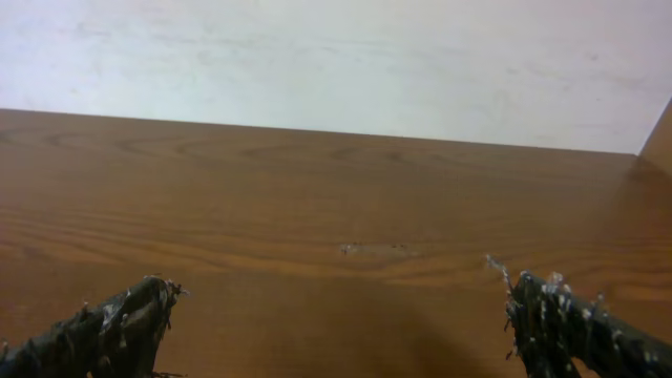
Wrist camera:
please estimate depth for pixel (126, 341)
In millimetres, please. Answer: 76 millimetres
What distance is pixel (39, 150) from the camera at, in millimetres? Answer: 493 millimetres
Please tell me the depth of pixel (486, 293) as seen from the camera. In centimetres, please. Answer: 31.4 centimetres
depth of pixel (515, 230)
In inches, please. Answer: 15.7 inches
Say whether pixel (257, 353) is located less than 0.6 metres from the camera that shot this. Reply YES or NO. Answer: YES
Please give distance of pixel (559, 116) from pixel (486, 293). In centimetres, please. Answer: 43.1 centimetres
